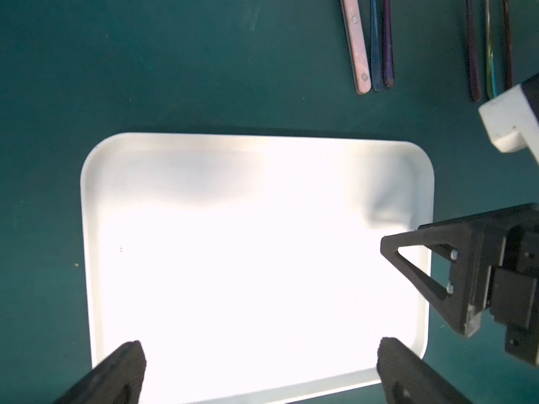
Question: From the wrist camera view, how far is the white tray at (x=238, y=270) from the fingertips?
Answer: 12.7cm

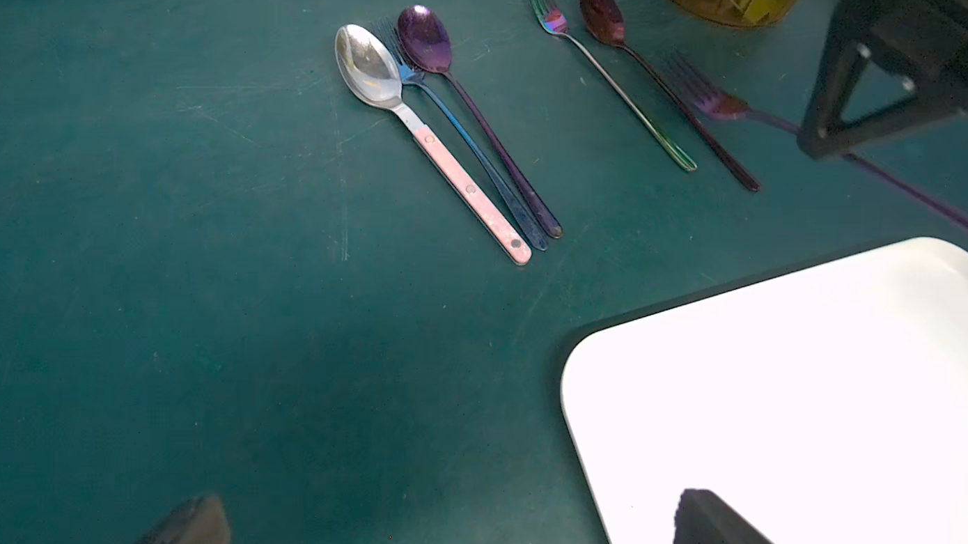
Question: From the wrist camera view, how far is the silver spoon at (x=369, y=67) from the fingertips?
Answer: 28.9cm

